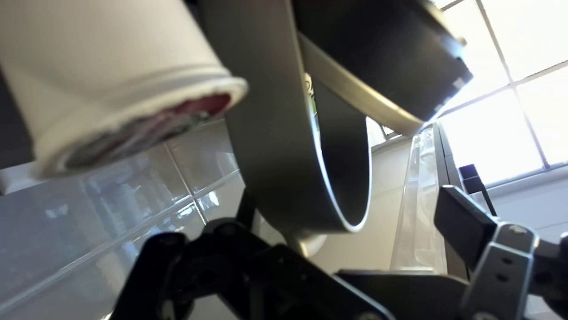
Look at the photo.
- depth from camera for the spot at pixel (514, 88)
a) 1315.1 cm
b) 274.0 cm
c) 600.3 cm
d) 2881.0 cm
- b
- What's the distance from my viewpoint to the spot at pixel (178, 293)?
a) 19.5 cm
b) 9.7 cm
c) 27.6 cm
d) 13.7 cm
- b
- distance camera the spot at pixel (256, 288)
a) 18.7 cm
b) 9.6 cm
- b
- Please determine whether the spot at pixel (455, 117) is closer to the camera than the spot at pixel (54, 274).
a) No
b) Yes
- a
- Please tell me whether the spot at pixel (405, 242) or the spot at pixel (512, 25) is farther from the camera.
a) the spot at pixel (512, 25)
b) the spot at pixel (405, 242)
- a
